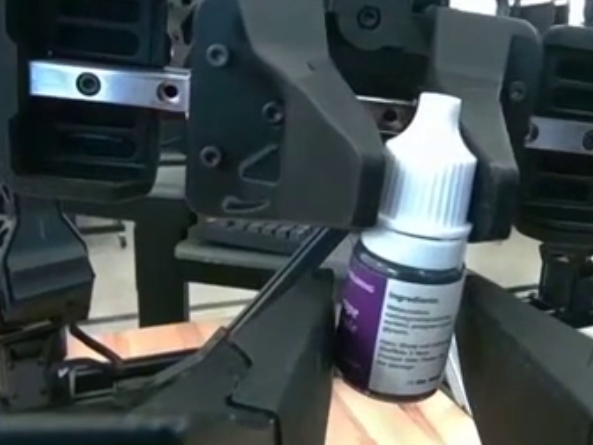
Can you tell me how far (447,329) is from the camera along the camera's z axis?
0.087 metres

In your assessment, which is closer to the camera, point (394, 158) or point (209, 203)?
point (394, 158)

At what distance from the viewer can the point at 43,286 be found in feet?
1.518

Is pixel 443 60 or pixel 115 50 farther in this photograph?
pixel 115 50

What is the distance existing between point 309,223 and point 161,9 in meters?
0.083

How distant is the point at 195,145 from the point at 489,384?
8.8cm

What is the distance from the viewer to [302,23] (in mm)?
129

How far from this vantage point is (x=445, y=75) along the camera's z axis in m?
0.127

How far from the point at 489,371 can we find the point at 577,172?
0.361ft

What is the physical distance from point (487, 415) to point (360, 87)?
99 mm

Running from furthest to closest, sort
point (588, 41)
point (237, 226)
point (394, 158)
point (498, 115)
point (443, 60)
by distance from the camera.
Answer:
point (237, 226), point (588, 41), point (443, 60), point (498, 115), point (394, 158)

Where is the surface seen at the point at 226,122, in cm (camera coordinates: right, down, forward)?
(-1.7, -2.4, 14.0)

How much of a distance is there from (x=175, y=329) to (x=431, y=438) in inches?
12.64

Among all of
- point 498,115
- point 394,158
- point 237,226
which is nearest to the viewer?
point 394,158

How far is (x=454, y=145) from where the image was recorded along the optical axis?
0.082m

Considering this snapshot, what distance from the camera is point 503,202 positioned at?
0.083m

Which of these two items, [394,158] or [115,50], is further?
[115,50]

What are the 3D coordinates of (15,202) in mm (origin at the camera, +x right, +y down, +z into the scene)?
(-214, -16, 455)

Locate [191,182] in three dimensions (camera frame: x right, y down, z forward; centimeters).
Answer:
(-2.6, -1.0, 14.4)

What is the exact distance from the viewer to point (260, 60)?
123 millimetres

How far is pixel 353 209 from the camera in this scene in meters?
0.084

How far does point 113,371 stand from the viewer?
0.553 meters

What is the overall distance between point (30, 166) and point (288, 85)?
8.4cm
